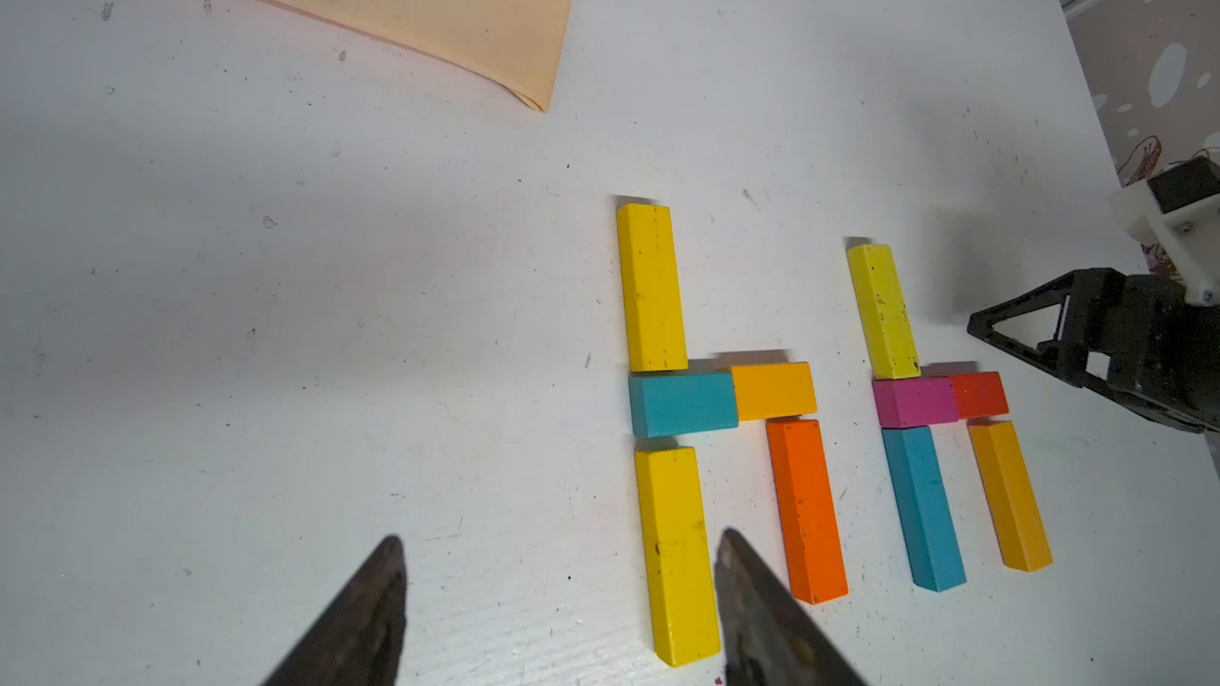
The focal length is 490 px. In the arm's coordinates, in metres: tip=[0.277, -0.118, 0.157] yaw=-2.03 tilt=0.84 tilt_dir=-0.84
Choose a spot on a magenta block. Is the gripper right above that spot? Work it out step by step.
Magenta block: pixel (917, 402)
Where the gripper would land: (438, 487)
Error right in the picture: about 0.312 m
Error up in the picture: about 0.041 m
Picture right, in the arm's axes = (cos(yaw), sin(yaw)) = (cos(-2.03), sin(-2.03)) = (-0.443, -0.896)
Picture up, in the arm's axes = (-sin(yaw), cos(yaw)) = (0.896, -0.443)
Move = error right * picture right + error up * picture up = 0.312 * (-0.443, -0.896) + 0.041 * (0.896, -0.443) = (-0.101, -0.298) m
Goal = tip + move = (0.277, -0.118) + (-0.101, -0.298) = (0.176, -0.416) m
Distance to move = sqrt((-0.101)^2 + (-0.298)^2) = 0.315 m
Lined up (within 0.02 m)? 0.315 >= 0.02, so no
